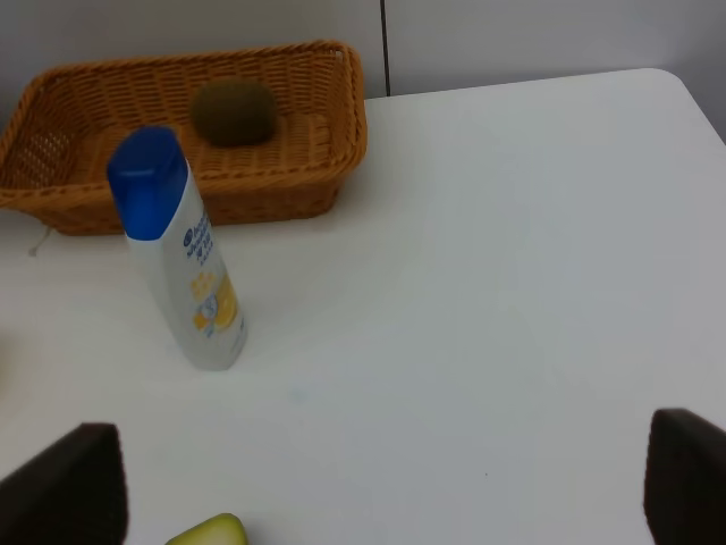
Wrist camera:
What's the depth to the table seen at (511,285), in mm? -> 510 millimeters
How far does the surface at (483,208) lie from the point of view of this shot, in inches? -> 22.5 inches
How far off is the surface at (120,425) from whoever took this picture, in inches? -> 17.8 inches
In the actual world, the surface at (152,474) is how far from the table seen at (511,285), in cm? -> 27.6 centimeters
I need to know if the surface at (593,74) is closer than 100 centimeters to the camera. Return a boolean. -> True
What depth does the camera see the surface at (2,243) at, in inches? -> 23.3 inches
